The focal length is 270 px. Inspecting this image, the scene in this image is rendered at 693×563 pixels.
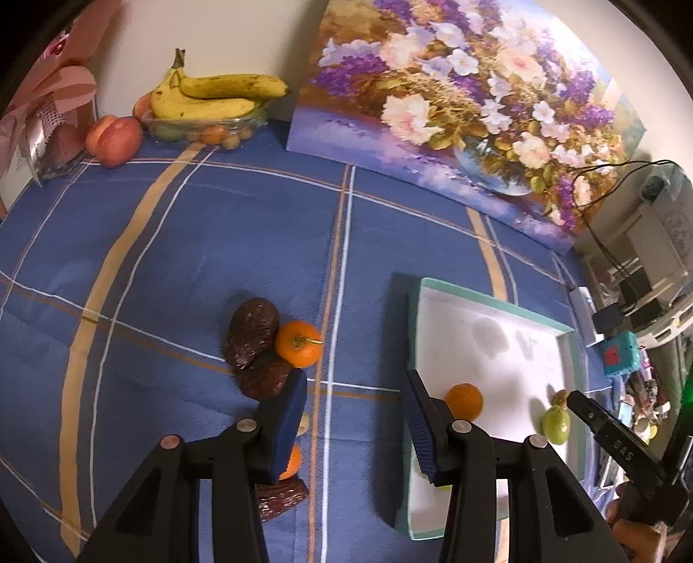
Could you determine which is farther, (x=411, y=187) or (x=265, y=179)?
(x=411, y=187)

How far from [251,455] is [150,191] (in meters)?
0.32

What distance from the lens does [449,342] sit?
25.3 cm

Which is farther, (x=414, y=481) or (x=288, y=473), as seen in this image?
(x=414, y=481)

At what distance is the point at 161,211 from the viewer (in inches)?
8.77

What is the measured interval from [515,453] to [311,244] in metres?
0.24

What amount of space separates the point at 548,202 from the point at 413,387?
47.6 centimetres

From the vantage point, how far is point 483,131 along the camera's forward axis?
284mm

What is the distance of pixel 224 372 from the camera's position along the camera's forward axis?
0.18 metres

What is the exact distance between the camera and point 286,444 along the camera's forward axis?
7.0cm

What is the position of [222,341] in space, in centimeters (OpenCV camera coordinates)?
(-10.1, 2.9, 19.3)

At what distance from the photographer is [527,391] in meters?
0.26

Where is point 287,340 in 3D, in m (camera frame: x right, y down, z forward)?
(-0.044, 0.026, 0.185)

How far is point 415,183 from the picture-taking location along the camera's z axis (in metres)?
0.36

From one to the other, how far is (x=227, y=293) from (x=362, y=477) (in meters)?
0.19

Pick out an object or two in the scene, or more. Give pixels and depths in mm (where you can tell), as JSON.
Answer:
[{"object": "flower painting", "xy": [468, 103], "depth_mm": 256}, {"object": "green fruit", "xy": [555, 425], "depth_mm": 216}, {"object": "glass dish", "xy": [193, 131]}, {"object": "peach", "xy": [114, 140]}]

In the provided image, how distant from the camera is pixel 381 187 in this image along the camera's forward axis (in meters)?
0.33
